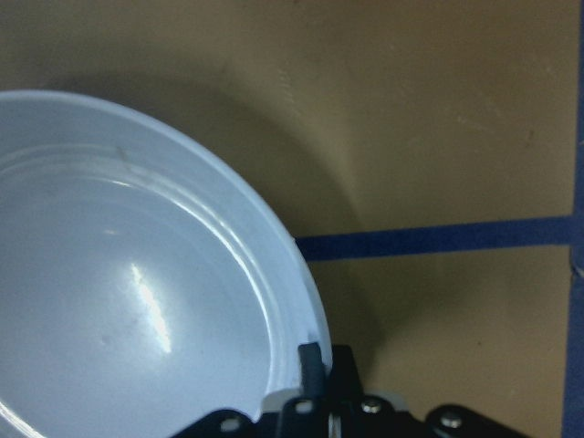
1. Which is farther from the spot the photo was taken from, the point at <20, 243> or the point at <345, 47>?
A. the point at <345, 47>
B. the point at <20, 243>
B. the point at <20, 243>
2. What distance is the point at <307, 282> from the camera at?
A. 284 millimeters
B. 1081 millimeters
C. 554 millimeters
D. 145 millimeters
D. 145 millimeters
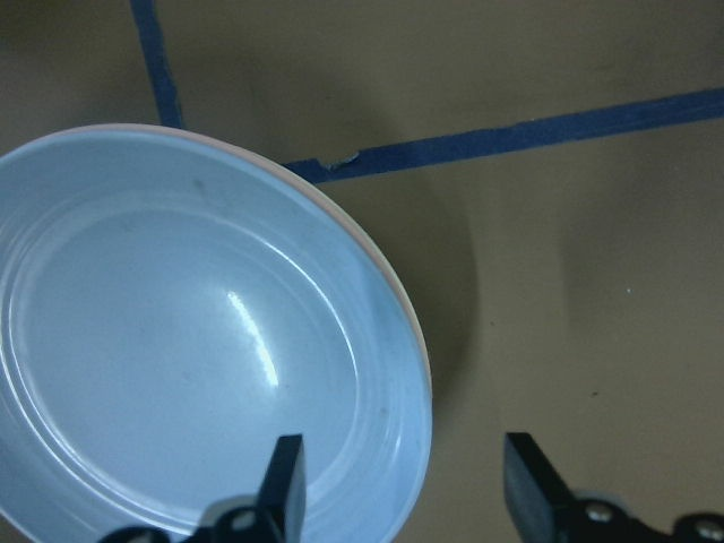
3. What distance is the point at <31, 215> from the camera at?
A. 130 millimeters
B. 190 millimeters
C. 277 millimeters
B. 190 millimeters
